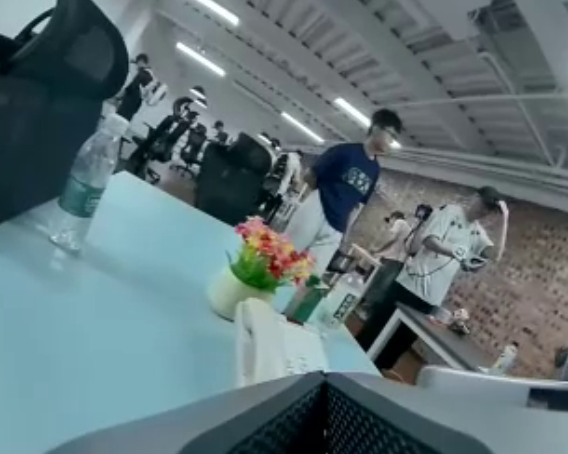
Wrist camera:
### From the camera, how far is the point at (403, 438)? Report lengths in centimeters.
around 5.6 centimeters

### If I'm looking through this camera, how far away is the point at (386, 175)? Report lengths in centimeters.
around 470.6 centimeters

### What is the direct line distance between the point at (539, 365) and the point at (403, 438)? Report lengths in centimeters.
around 307.4 centimeters

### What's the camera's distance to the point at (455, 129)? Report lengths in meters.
around 2.892 meters

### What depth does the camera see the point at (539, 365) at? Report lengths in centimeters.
around 176.0 centimeters

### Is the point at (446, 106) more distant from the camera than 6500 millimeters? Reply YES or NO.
NO

